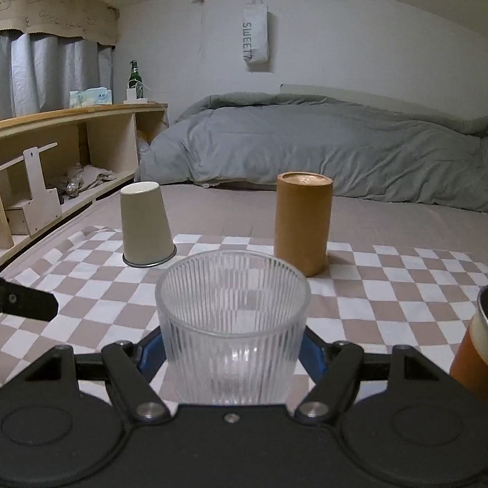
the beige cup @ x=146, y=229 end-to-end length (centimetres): 12
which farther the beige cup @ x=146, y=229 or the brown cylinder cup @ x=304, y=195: beige cup
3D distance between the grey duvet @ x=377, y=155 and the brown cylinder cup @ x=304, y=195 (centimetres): 81
